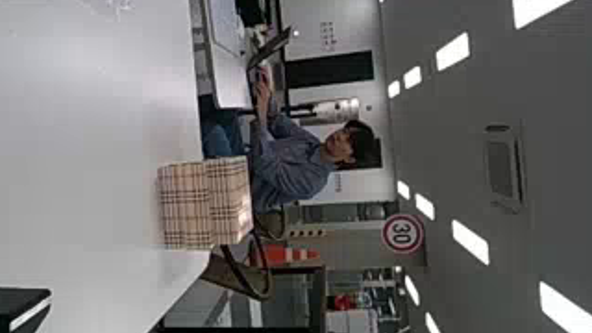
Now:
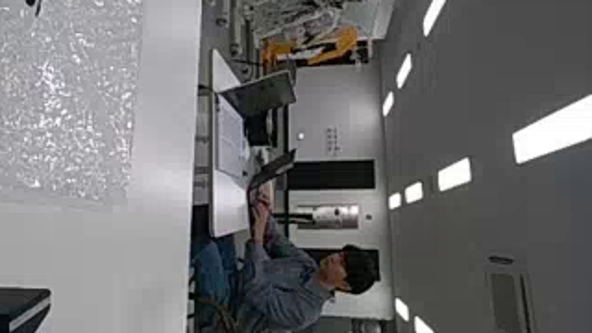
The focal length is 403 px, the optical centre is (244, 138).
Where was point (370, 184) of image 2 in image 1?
[369, 75]
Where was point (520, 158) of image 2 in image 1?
[520, 22]
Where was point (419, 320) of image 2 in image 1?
[419, 197]
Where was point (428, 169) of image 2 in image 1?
[426, 51]
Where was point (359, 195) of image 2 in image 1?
[359, 87]
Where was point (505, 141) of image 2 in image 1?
[505, 7]
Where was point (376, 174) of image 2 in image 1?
[374, 65]
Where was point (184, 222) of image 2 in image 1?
[188, 62]
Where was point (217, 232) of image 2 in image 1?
[222, 105]
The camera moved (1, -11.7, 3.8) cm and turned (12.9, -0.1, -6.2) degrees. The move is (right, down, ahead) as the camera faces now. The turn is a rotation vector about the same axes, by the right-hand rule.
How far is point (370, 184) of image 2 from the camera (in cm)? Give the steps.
Same point in image 1: (369, 75)
Lens distortion: small
Without the rotation = (369, 75) rotated by (-12.9, 0.1, 6.2) degrees = (370, 180)
Parallax in y = 180 - 184 = -4 px, too small to triangulate
Estimated depth ~ 963.9 cm
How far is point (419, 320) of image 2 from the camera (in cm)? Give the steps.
Same point in image 1: (419, 197)
Lens distortion: small
Without the rotation = (419, 197) rotated by (-12.9, 0.1, 6.2) degrees = (419, 315)
Parallax in y = 315 - 320 = -5 px, too small to triangulate
Estimated depth ~ 716.7 cm
